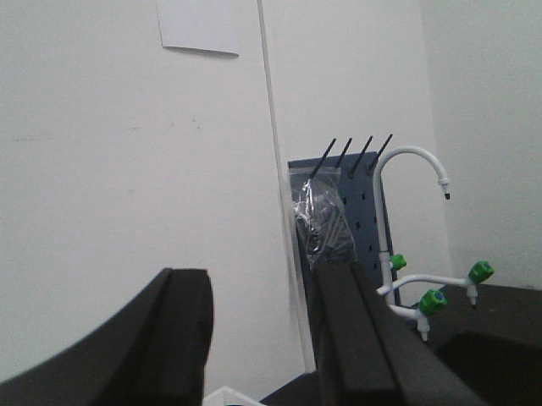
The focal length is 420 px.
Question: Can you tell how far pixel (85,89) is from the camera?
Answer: about 76.5 centimeters

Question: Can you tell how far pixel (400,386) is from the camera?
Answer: about 6.9 centimeters

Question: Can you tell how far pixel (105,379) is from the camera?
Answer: about 6.7 centimeters

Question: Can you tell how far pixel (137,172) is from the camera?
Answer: about 82.1 centimeters

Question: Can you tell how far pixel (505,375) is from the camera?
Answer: about 113.0 centimeters

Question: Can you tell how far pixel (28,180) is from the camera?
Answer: about 69.5 centimeters

